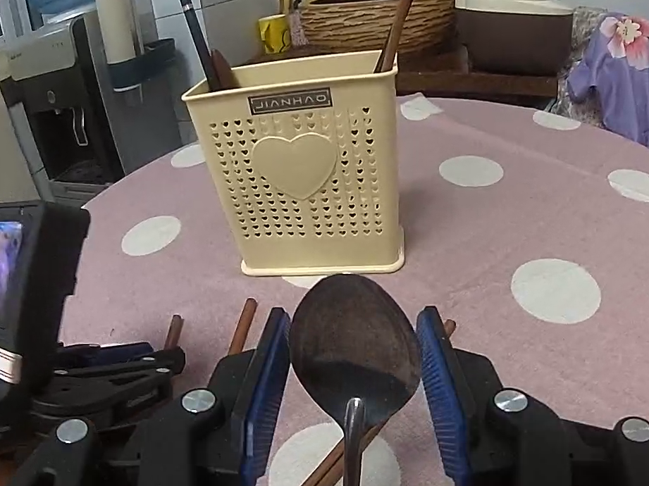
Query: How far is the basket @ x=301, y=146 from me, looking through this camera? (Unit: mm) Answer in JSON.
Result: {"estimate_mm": 277}
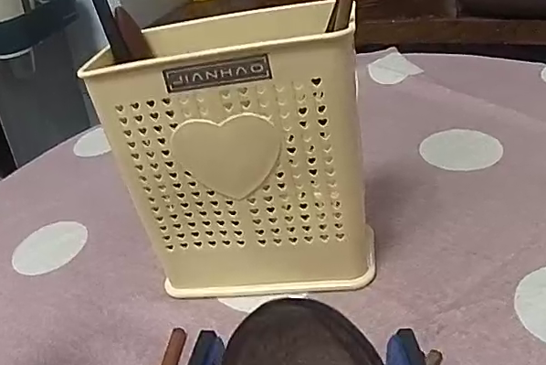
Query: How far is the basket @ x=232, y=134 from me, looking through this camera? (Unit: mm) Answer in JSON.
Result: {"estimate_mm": 278}
